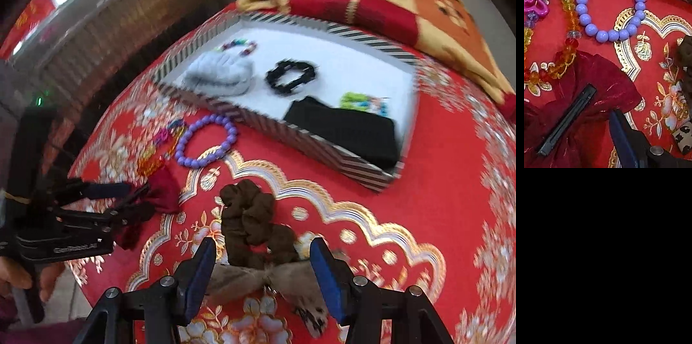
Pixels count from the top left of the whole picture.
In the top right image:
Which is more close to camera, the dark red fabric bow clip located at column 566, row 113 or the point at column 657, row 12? dark red fabric bow clip located at column 566, row 113
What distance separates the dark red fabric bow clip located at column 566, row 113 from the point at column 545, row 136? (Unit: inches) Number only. 0.8
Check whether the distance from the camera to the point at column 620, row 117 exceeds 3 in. Yes
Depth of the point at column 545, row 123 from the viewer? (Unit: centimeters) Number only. 11.3
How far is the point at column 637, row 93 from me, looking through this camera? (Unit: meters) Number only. 0.143
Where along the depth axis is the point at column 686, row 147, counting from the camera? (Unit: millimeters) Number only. 151
